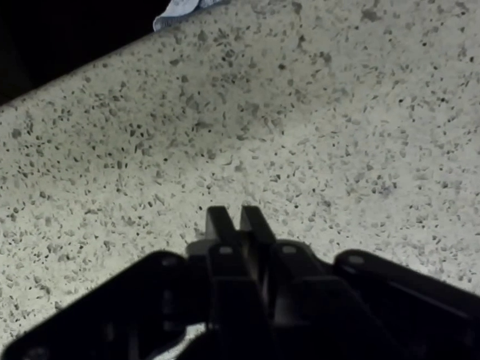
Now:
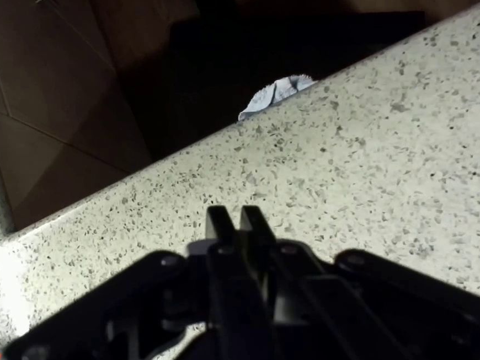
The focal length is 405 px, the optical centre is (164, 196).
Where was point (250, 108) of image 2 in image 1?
[170, 11]
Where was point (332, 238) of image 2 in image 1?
[290, 178]
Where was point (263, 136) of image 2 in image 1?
[207, 46]
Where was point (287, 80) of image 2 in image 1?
out of view
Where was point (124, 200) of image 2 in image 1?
[15, 133]
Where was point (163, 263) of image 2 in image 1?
on the gripper
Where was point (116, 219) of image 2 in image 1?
[6, 160]
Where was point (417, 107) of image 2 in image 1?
[391, 16]
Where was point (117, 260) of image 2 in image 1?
[12, 217]
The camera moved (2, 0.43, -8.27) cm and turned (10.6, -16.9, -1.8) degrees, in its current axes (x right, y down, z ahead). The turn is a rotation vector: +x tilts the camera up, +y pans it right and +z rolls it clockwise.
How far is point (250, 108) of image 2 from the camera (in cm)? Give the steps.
In image 1: (170, 11)
Lens distortion: small
Without the rotation = (170, 11) rotated by (-10.6, 16.9, 1.8) degrees = (294, 91)
Disparity in x = 294 - 250 = 44 px
Pixels from centre = 294 - 164 = 130 px
Depth = (focal length * move right - pixels from centre * move ahead) / disparity = (405 * 2 - 130 * (-8.27)) / 44 = (810 - (-1075.1)) / 44 = 1885.1 / 44 = 42.8 cm
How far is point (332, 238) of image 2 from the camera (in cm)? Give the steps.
In image 1: (290, 178)
Lens distortion: small
Without the rotation = (290, 178) rotated by (-10.6, 16.9, 1.8) degrees = (441, 264)
Disparity in x = 441 - 332 = 109 px
Pixels from centre = 441 - 164 = 277 px
Depth = (focal length * move right - pixels from centre * move ahead) / disparity = (405 * 2 - 277 * (-8.27)) / 109 = (810 - (-2290.79)) / 109 = 3100.79 / 109 = 28.4 cm
